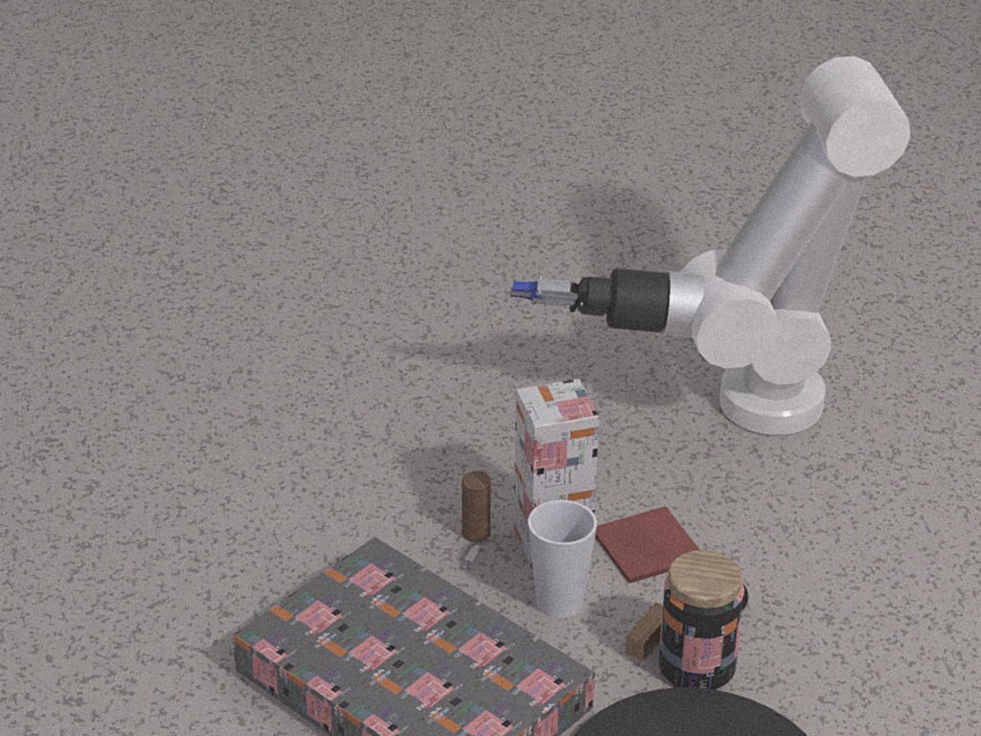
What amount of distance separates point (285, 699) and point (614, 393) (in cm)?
63.5

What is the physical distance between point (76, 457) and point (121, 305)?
1.020ft

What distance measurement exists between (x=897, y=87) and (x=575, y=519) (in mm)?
1231

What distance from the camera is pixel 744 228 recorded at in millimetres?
2358

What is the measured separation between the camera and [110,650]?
2198mm

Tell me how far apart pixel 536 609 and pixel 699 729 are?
0.24 metres

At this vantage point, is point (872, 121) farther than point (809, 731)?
Yes

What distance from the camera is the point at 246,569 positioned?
2300 millimetres

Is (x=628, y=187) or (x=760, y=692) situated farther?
(x=628, y=187)

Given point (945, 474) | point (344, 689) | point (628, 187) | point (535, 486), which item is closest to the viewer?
point (344, 689)

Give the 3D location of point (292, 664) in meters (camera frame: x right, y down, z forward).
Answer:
(-0.197, 0.295, 2.110)

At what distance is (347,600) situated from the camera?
2.19 metres

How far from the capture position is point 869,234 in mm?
2853

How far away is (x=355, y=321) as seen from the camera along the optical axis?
2679 mm

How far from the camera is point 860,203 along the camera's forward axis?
291.6 centimetres

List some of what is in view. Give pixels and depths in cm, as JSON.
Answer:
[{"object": "tile", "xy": [645, 542], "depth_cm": 232.9}, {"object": "block", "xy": [645, 633], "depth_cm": 218.5}]

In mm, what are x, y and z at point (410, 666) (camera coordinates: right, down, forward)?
(-79, 296, 2109)

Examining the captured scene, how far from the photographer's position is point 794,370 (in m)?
2.45
